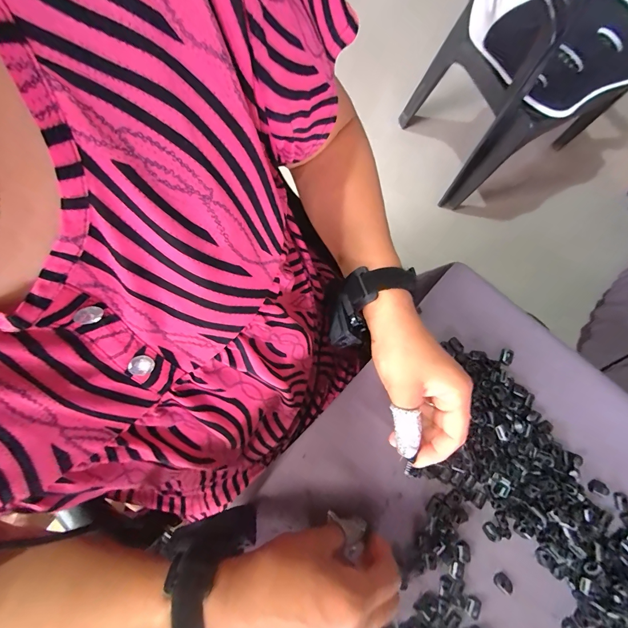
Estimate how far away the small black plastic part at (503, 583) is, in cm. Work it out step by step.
Edge pixels: (494, 574), (512, 592)
Real span ≈ 2.3 cm
Apparent span = √((512 - 494)² + (592 - 574)²) = 25 px
Focal length ≈ 320 px
Depth = focal length × real span / apparent span = 320 × 2.3 / 25 = 29.4 cm
